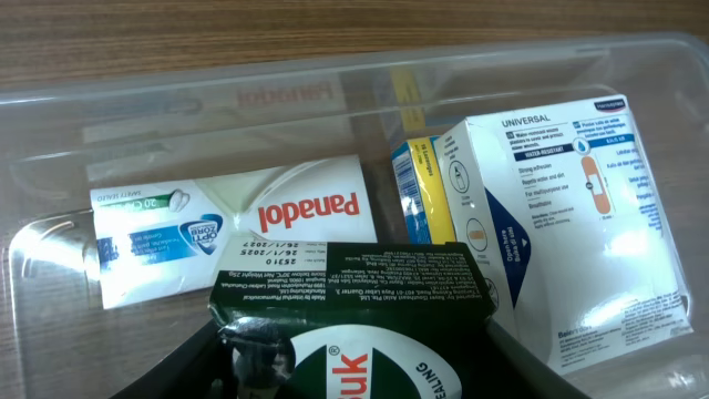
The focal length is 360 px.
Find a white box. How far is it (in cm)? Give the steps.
Position in the image: (559, 222)
Endpoints: (523, 110), (604, 359)
Apparent size = sqrt((604 - 523)^2 + (359 - 110)^2) = 262 px
True size ≈ 10.3 cm
Depth = focal length * true size / apparent size = 360 * 10.3 / 262 = 14.2 cm
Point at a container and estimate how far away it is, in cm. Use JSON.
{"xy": [183, 125], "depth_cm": 13.1}
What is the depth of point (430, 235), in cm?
18.0
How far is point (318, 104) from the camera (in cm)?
13.5
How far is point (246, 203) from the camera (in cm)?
16.0
